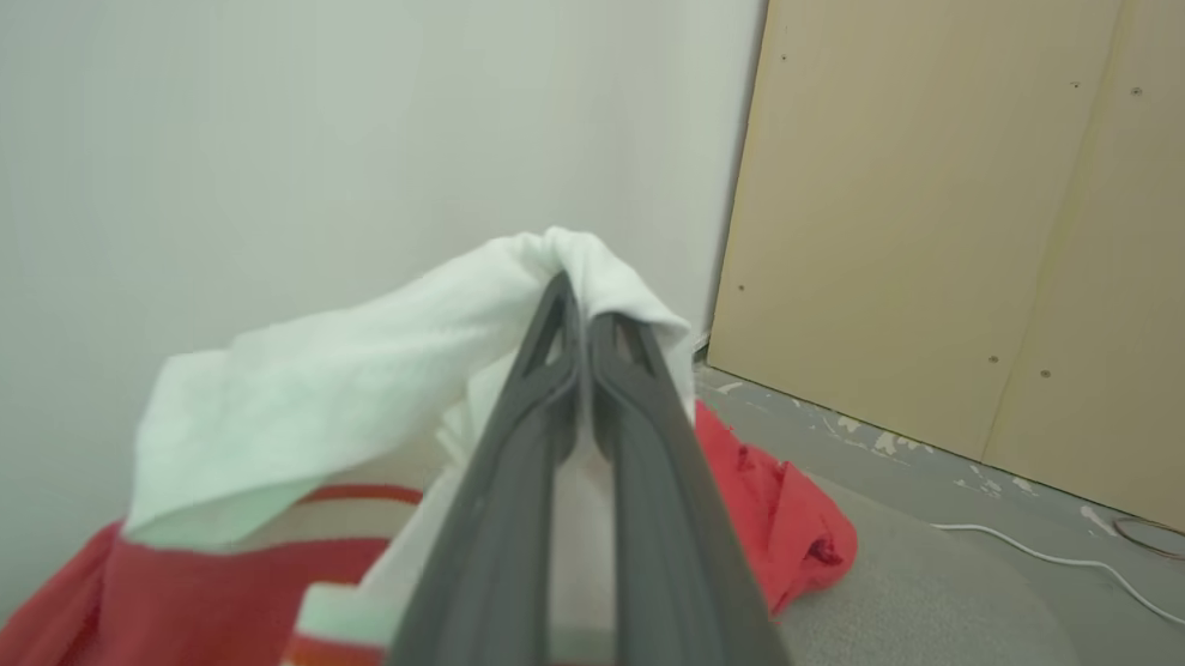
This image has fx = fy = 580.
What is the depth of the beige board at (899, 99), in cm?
100.1
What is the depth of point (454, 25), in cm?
61.3
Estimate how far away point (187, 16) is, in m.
0.417
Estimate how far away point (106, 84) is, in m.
0.388
